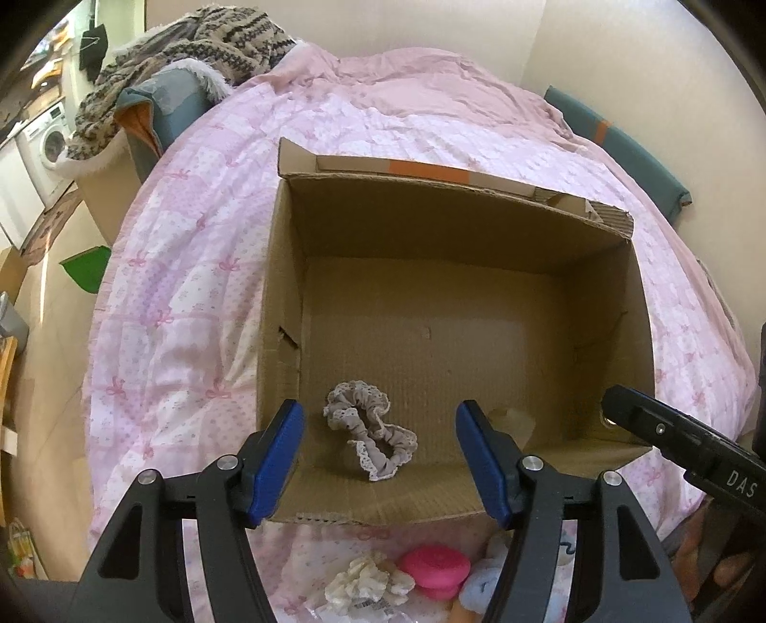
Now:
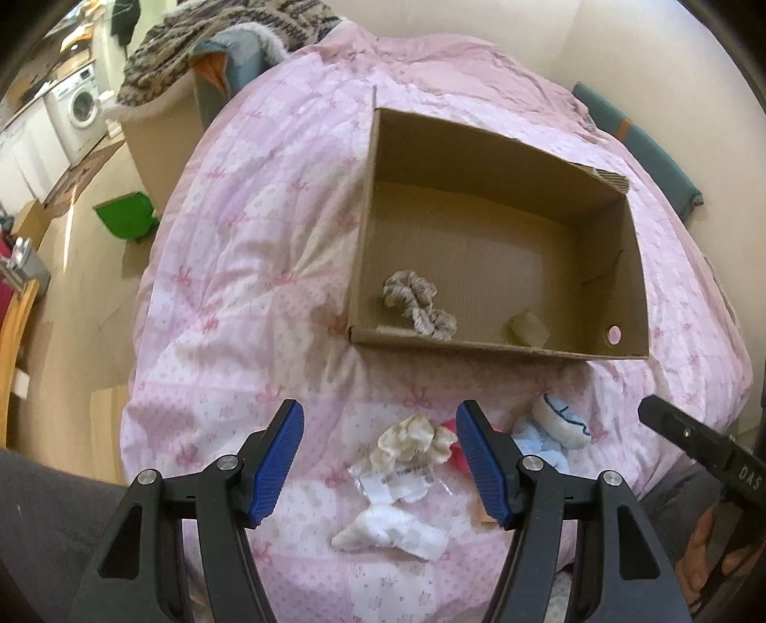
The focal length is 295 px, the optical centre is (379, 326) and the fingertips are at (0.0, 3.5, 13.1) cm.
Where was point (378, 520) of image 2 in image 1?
out of view
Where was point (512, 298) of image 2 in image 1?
[486, 387]
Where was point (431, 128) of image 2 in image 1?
[359, 189]
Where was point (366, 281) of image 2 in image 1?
[305, 397]
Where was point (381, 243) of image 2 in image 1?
[320, 344]
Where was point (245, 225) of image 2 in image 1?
[170, 326]
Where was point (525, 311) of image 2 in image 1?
[504, 406]
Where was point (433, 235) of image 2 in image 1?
[384, 323]
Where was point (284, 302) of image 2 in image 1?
[215, 430]
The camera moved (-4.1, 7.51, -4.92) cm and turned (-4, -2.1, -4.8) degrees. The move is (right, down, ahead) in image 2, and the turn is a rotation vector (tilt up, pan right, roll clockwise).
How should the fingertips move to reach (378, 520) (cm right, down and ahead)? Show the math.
Same point in image 1: out of view, so can't triangulate
Depth ≈ 16.1 cm
Right of the camera ≈ -0.1 cm
Down from the camera ≈ 12.5 cm
From the fingertips = (right, down, depth) - fingertips = (-0.1, 12.5, 16.1) - (0.0, 3.5, 13.1) = (-0.1, 9.0, 3.0) cm
Between the fingers? no
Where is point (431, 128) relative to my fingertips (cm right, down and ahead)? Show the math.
Same point in image 1: (359, 189)
Lens distortion: too large to triangulate
Depth ≈ 20.5 cm
Right of the camera ≈ 4.4 cm
Down from the camera ≈ -16.6 cm
From the fingertips = (right, down, depth) - fingertips = (4.4, -16.6, 20.5) - (0.0, 3.5, 13.1) = (4.4, -20.1, 7.4) cm
Between the fingers? no
